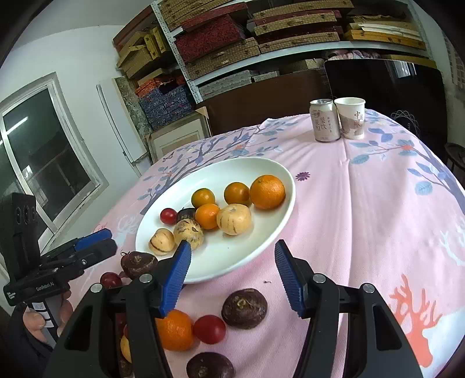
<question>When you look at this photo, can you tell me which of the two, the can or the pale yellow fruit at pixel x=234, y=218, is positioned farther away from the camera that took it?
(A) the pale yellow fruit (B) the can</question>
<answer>(B)</answer>
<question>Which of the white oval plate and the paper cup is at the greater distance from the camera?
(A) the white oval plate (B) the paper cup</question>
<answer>(B)</answer>
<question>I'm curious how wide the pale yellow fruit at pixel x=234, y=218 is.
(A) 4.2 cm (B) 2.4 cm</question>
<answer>(A)</answer>
